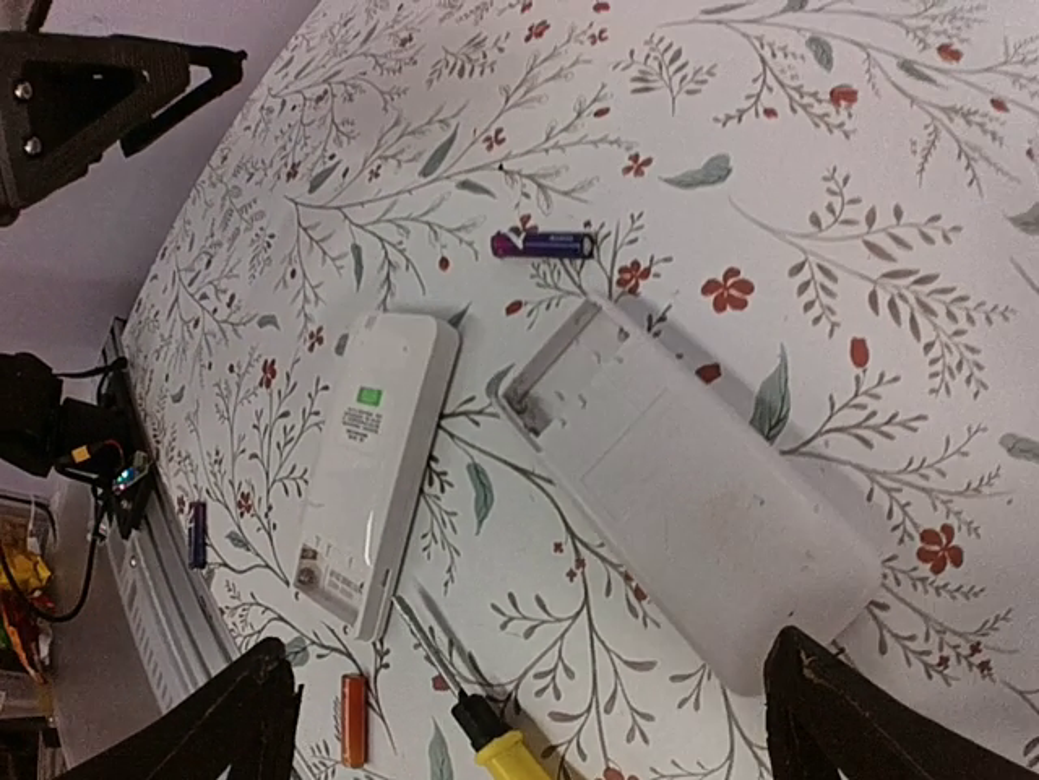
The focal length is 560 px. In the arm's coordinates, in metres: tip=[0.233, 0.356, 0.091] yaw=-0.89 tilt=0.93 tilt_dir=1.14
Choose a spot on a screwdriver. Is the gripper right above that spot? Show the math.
Screwdriver: pixel (504, 754)
Where the gripper would land: (658, 632)
Offset right in the picture ~ -0.050 m
Offset up in the picture ~ -0.042 m
Picture right, in the arm's axes = (cos(yaw), sin(yaw)) = (cos(-0.89), sin(-0.89)) = (0.629, -0.777)
Picture up, in the arm's axes = (-sin(yaw), cos(yaw)) = (0.777, 0.629)
Move = offset right * picture right + offset up * picture up = -0.050 * (0.629, -0.777) + (-0.042) * (0.777, 0.629) = (-0.064, 0.012) m
Target = tip + move = (0.233, 0.356) + (-0.064, 0.012) = (0.169, 0.368) m
Distance to move = sqrt((-0.064)**2 + 0.012**2) = 0.065 m
Lined up (within 0.02 m)? 0.065 >= 0.02, so no
